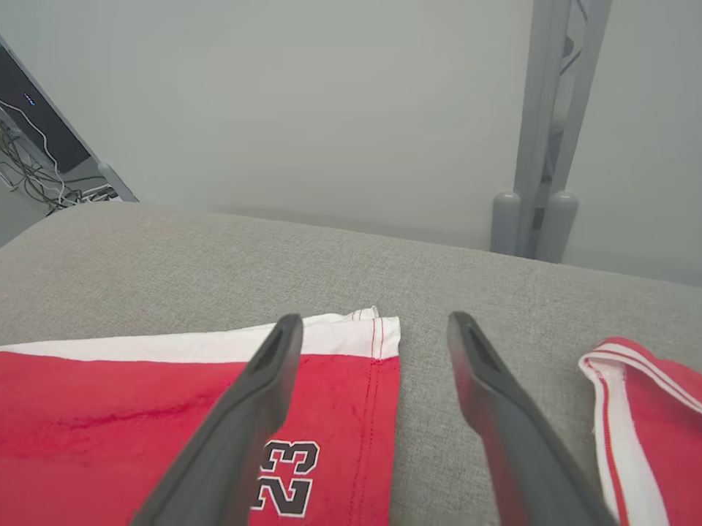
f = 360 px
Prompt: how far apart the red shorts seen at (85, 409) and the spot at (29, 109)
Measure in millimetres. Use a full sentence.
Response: A straight line from the red shorts seen at (85, 409) to the spot at (29, 109) would be 1438 millimetres long.

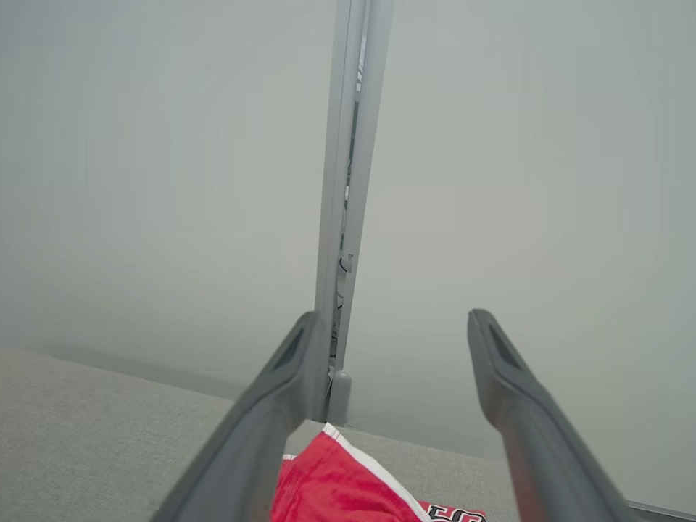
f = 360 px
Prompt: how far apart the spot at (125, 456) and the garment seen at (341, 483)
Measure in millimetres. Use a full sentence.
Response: A straight line from the spot at (125, 456) to the garment seen at (341, 483) would be 232 millimetres long.

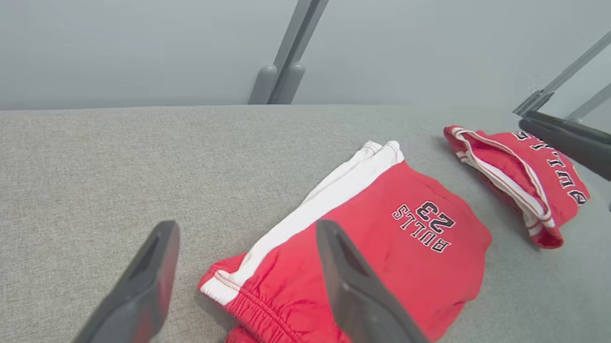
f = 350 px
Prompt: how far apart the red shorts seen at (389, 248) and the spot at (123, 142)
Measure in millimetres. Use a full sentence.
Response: A straight line from the red shorts seen at (389, 248) to the spot at (123, 142) would be 270 millimetres long.

